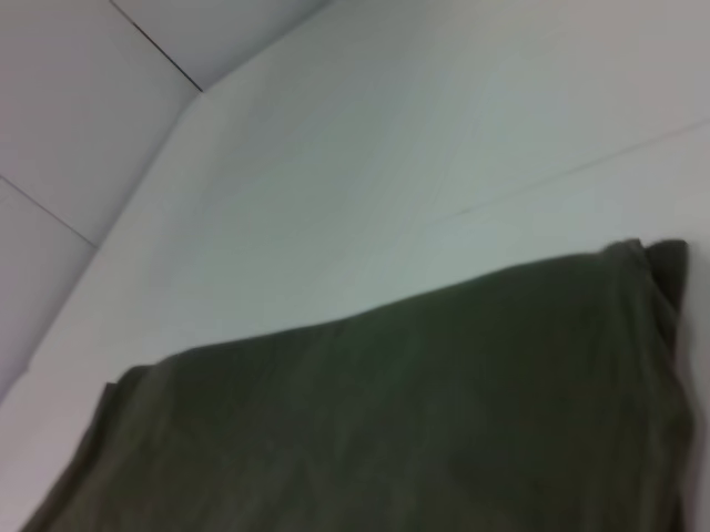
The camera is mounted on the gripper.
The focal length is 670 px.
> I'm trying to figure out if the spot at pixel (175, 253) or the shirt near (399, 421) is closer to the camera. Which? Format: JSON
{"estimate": "shirt near (399, 421)"}
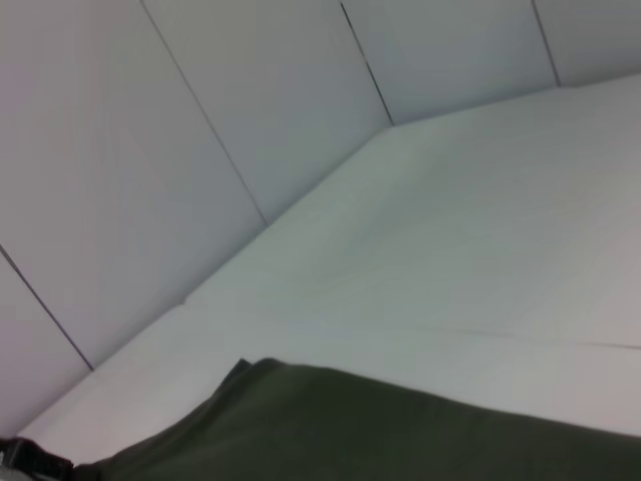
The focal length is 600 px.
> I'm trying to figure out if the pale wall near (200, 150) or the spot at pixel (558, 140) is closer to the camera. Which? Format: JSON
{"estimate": "spot at pixel (558, 140)"}
